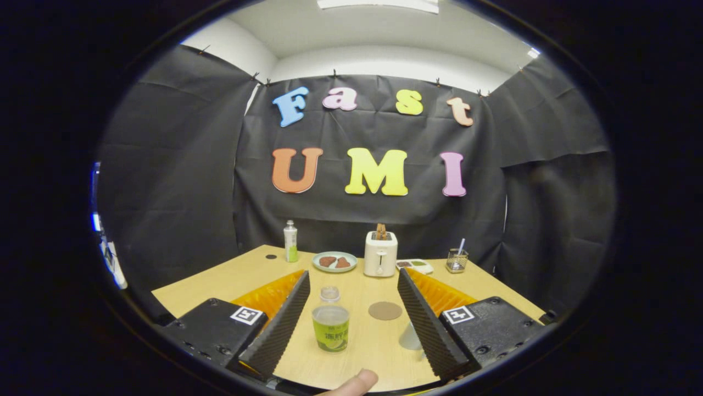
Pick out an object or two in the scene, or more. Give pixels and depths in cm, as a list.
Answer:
- bottle (330, 322): 19.5 cm
- bench (230, 278): 44.8 cm

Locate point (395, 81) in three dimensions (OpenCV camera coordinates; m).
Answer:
(0.293, -1.032, 0.997)

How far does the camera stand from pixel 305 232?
925mm

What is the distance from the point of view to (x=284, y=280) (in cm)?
12.1

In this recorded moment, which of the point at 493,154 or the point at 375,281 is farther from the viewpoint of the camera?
the point at 493,154

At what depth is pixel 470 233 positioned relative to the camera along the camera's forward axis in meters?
0.903

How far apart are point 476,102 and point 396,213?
1.243 meters

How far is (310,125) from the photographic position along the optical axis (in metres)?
0.990

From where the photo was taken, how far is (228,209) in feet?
2.722

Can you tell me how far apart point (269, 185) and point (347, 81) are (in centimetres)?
100.2

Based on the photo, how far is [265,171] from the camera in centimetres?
94.5

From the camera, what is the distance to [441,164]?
93.7cm

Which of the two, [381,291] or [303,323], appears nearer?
[303,323]

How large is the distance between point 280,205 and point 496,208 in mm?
1349

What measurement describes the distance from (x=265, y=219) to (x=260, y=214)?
0.051 meters

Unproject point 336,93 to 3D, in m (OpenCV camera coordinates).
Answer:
(-0.136, -0.863, 1.005)

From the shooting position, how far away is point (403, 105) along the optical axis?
3.240ft

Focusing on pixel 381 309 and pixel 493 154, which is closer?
pixel 381 309
